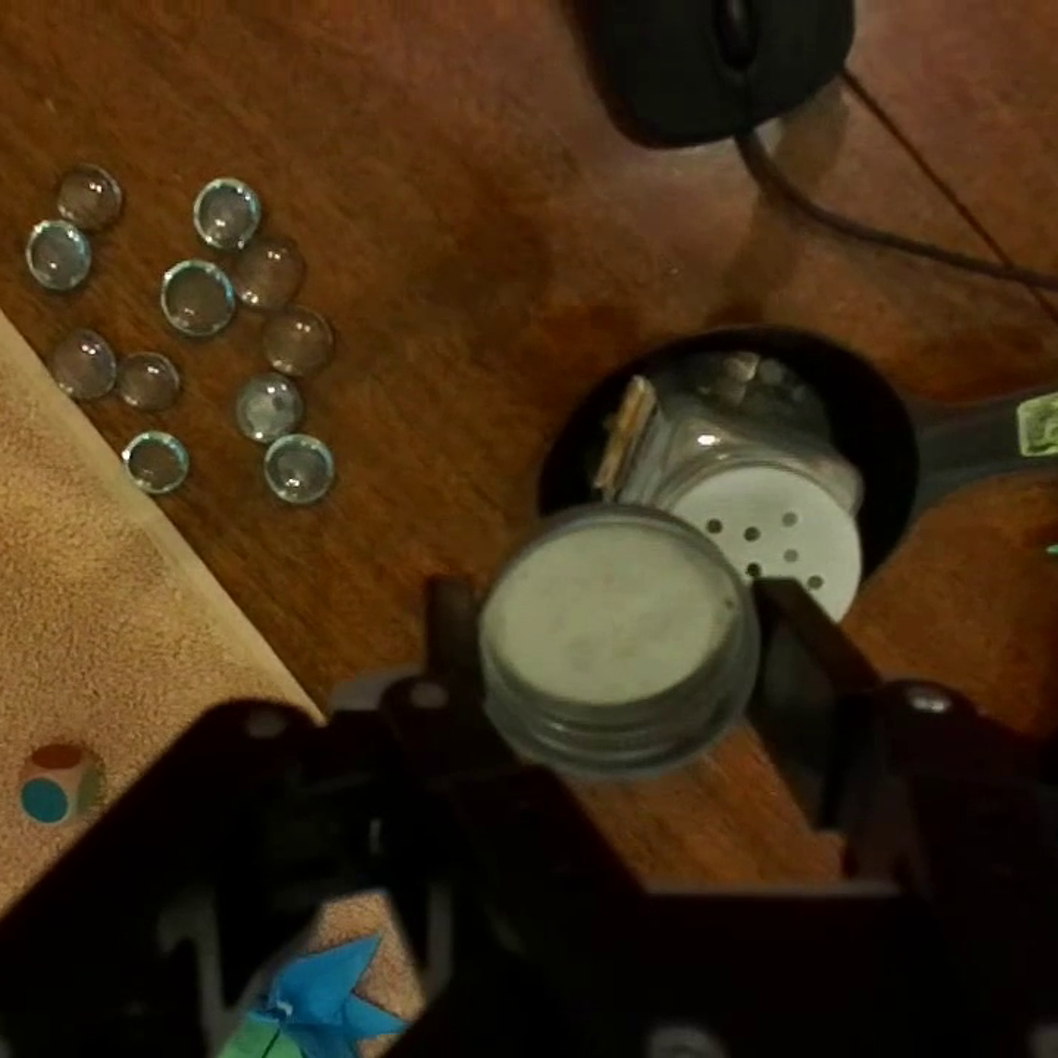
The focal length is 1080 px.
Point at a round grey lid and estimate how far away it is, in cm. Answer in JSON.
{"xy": [609, 647], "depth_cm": 16.7}
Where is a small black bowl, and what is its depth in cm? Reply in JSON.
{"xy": [573, 475], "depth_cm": 28.5}
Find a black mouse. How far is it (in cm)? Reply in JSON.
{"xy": [726, 65], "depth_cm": 25.8}
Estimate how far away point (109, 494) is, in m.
0.329
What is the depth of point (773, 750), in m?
0.156
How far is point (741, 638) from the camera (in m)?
0.163
